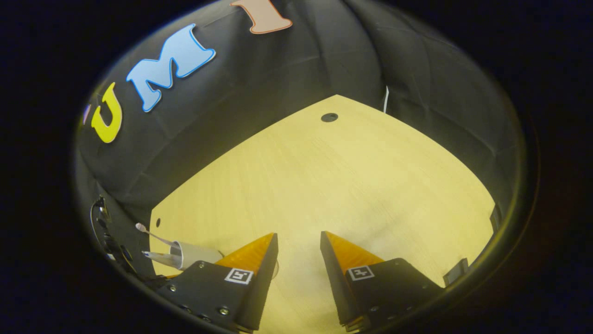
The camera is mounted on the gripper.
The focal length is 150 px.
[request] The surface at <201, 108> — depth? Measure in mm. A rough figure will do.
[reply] 388
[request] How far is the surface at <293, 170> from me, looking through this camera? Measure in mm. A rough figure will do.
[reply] 347
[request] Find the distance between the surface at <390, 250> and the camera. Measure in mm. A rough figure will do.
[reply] 173
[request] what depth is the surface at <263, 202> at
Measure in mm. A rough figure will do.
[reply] 318
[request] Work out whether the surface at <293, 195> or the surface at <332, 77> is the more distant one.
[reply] surface at <332, 77>
